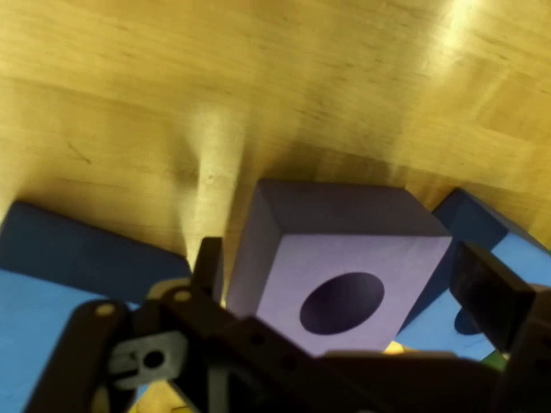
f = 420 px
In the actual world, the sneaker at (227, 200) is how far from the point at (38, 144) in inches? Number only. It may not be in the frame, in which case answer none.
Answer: none
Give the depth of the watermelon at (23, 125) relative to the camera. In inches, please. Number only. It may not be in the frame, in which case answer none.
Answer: none
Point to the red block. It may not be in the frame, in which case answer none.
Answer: none
